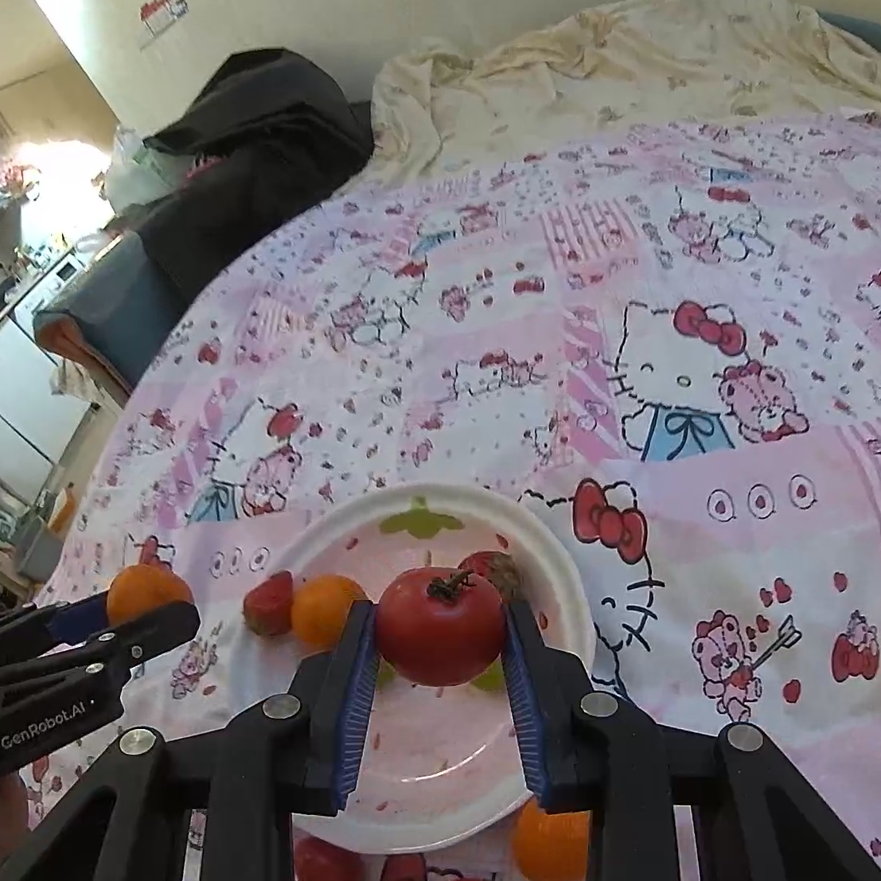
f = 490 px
Compared with panning right, does panning the camera left carry more or less chance of the dark garment at [253, 144] blocking the middle of the view? more
If the dark garment at [253, 144] were pushed sideways toward the image's nearest edge, would it go right or left? left
